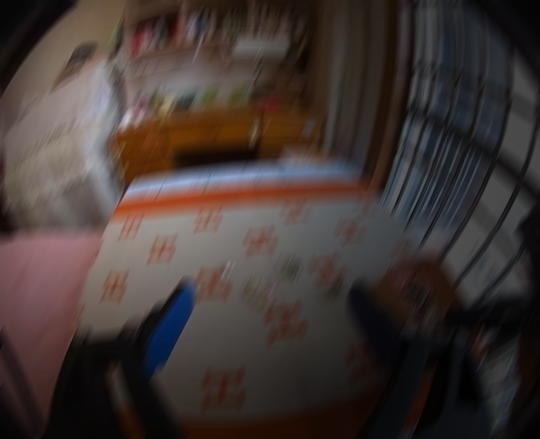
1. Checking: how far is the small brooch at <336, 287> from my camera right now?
10.8 inches.
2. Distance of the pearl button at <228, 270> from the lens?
11.8 inches.
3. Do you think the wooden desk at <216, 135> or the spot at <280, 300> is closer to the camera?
The spot at <280, 300>.
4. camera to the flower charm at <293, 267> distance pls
11.9 inches.
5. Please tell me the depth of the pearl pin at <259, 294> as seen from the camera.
10.8 inches.
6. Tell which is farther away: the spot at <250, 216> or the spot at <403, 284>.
The spot at <250, 216>.
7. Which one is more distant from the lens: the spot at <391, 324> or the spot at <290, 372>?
The spot at <290, 372>.
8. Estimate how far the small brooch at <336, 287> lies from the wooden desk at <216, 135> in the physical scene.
37.1 inches.
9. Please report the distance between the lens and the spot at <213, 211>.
16.1 inches.
